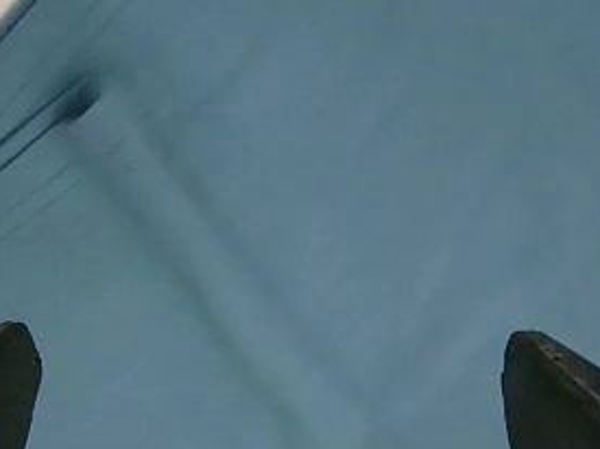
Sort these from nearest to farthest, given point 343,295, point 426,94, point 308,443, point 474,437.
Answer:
point 426,94, point 343,295, point 308,443, point 474,437

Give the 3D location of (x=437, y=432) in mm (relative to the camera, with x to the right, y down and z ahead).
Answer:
(53, 80, 326)

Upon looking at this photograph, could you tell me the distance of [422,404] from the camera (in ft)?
1.038

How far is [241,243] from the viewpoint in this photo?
25.9 centimetres

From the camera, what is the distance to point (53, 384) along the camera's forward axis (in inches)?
10.26

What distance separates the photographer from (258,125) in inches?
9.59

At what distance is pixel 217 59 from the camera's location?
23.1cm

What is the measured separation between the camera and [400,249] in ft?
0.919

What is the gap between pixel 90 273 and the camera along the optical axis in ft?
0.812

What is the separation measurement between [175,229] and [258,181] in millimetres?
28

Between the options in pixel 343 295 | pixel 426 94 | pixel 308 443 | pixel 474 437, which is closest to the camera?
pixel 426 94

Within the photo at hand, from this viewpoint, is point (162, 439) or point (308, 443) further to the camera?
point (308, 443)

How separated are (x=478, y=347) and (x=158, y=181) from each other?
13.9 centimetres

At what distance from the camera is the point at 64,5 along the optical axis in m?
0.212

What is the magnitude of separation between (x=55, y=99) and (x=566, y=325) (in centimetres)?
20.5

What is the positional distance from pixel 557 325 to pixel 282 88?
0.150m

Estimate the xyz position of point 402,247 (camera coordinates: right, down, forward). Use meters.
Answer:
(0.033, 0.008, 0.280)

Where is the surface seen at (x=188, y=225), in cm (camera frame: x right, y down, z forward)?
(-3.2, 0.0, 25.1)

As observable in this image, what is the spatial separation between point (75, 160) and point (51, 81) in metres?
0.022

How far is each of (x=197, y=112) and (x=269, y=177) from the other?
0.030 meters

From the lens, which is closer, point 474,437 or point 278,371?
point 278,371

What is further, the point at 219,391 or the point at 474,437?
the point at 474,437

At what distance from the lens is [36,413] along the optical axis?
0.263 m
